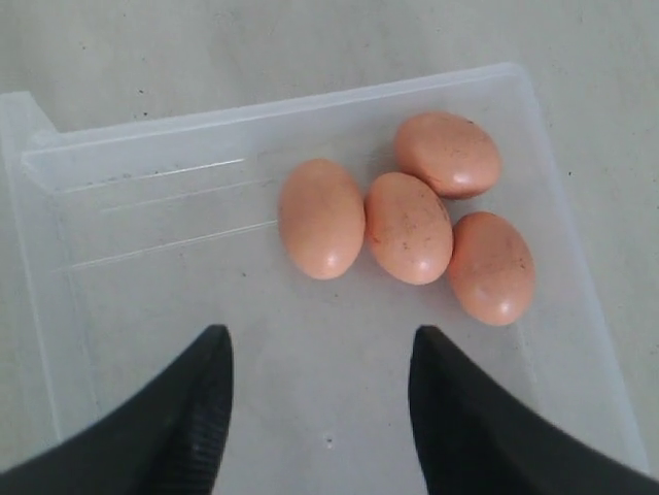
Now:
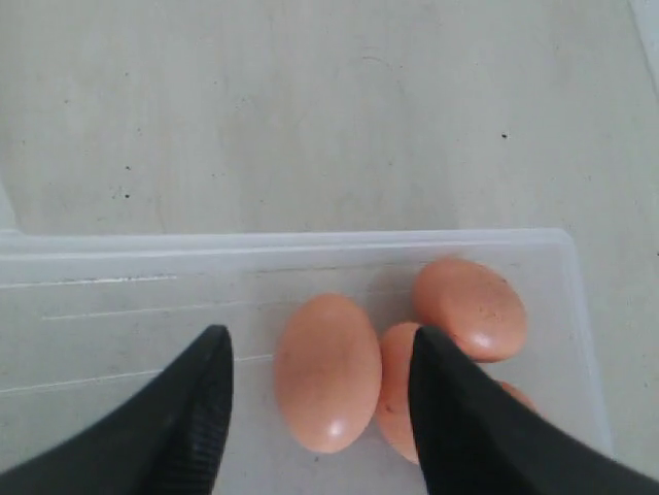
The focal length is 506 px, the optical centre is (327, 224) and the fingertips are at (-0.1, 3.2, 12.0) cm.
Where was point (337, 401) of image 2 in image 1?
[330, 239]
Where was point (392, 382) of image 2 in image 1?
[376, 218]
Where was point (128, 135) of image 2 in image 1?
[136, 64]
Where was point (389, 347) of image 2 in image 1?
[374, 194]
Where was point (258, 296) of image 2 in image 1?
[262, 175]
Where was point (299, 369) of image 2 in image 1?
[295, 219]
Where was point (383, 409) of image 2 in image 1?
[371, 241]
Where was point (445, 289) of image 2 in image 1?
[420, 139]
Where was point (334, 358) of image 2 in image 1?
[324, 207]
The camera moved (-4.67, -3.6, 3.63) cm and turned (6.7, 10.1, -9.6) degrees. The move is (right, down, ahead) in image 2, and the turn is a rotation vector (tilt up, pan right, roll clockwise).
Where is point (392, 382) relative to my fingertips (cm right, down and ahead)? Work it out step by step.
Match in image 1: (376, 218)
Lens distortion: small
Corrected for the turn = (376, 218) rotated by (-6.7, -10.1, 9.6) degrees = (282, 278)
Disparity in x = 282 - 392 = -110 px
Pixels from centre = 282 - 327 = -45 px
Depth = (focal length · move right - pixels from centre · move ahead) / disparity = (506 · (-4.67) - (-45) · 3.63) / (-110) = (-2363.02 - (-163.35)) / (-110) = -2199.67 / (-110) = 20.0 cm
Right of the camera = (x - centre x) · depth / focal length = (392 - 327) · 20.0 / 506 = 2.6 cm
Down from the camera = (y - centre y) · depth / focal length = (382 - 224) · 20.0 / 506 = 6.2 cm
From the fingertips = (right, down, depth) - fingertips = (2.6, 6.2, 20.0) - (-0.1, 3.2, 12.0) = (2.7, 3.0, 8.0) cm
Between the fingers? no
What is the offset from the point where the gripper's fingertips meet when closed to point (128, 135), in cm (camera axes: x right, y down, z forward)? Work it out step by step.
Match in image 1: (136, 64)
Lens distortion: small
Corrected for the turn = (136, 64) rotated by (-6.7, -10.1, 9.6) degrees = (62, 78)
Disparity in x = 62 - 128 = -66 px
Pixels from centre = 62 - 327 = -265 px
Depth = (focal length · move right - pixels from centre · move ahead) / disparity = (506 · (-4.67) - (-265) · 3.63) / (-66) = (-2363.02 - (-961.95)) / (-66) = -1401.07 / (-66) = 21.2 cm
Right of the camera = (x - centre x) · depth / focal length = (128 - 327) · 21.2 / 506 = -8.3 cm
Down from the camera = (y - centre y) · depth / focal length = (135 - 224) · 21.2 / 506 = -3.7 cm
From the fingertips = (right, down, depth) - fingertips = (-8.3, -3.7, 21.2) - (-0.1, 3.2, 12.0) = (-8.2, -6.9, 9.2) cm
Between the fingers? no
